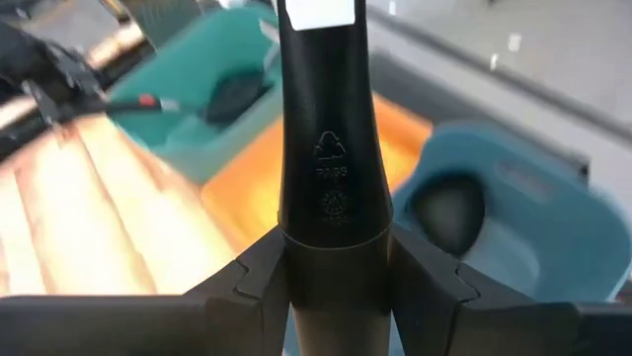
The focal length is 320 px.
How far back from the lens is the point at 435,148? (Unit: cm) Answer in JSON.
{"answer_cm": 33.9}
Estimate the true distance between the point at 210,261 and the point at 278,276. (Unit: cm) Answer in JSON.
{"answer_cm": 39.2}
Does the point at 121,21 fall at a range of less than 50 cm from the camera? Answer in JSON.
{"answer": false}
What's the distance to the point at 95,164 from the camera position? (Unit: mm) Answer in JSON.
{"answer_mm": 575}
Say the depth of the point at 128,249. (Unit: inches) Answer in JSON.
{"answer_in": 18.5}
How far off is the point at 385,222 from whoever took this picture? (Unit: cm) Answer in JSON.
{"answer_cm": 8.2}
